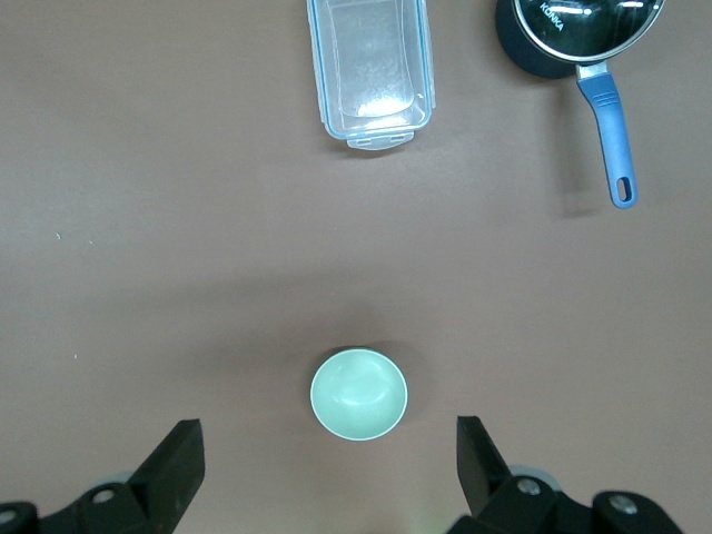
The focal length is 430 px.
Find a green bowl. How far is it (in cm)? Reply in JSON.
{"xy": [359, 389], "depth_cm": 64.3}
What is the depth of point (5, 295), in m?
0.644
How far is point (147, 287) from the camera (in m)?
0.636
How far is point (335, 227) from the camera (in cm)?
61.5
